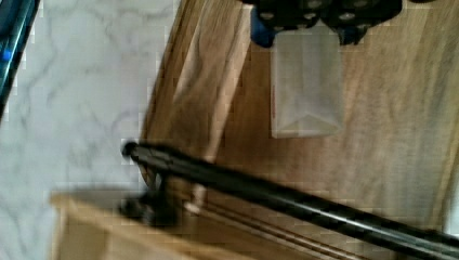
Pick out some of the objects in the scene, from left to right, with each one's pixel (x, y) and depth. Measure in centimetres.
wooden board: [209, 42]; 36.7 cm
black metal bar: [349, 221]; 25.7 cm
wooden board: [394, 155]; 31.6 cm

